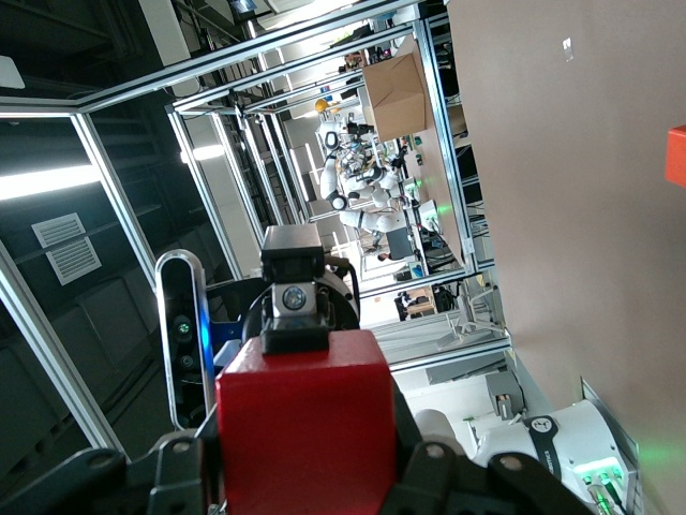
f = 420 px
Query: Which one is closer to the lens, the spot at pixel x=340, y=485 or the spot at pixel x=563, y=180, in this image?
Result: The spot at pixel x=340, y=485 is nearer.
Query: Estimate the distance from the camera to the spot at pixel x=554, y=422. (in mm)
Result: 823 mm from the camera.
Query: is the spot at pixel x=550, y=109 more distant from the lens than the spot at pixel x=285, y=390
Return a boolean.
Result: True
